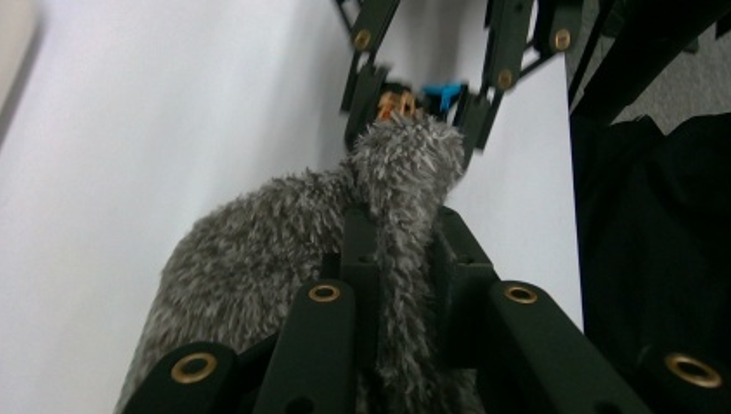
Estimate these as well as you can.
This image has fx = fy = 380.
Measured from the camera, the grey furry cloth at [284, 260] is 0.087 m away.
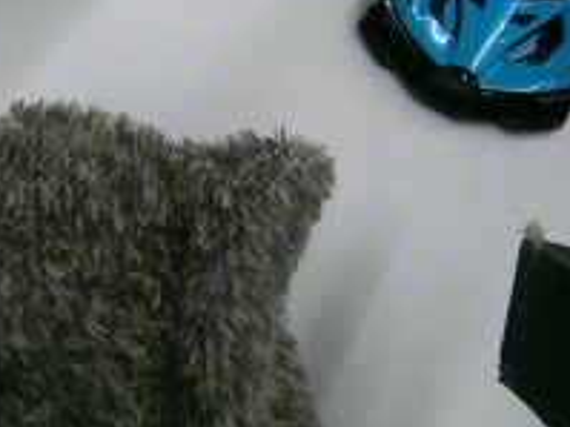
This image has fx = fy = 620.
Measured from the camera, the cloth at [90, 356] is 0.113 m away.
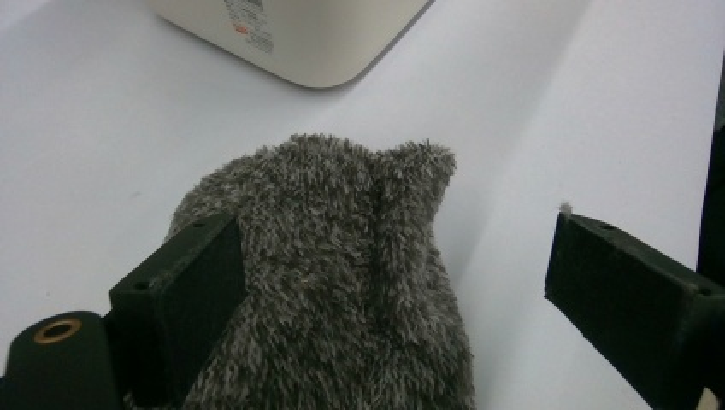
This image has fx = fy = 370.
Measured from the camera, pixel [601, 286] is 0.079 m away.
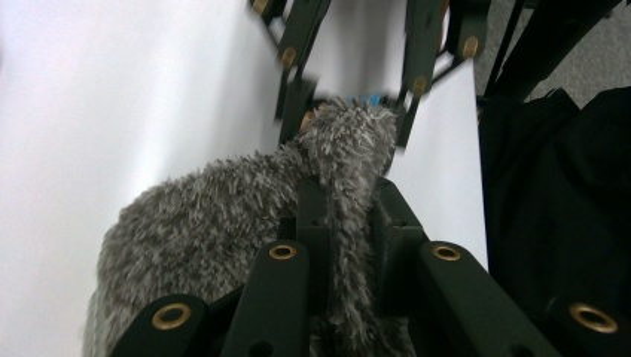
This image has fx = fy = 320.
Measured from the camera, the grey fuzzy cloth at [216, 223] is 0.090 m away.
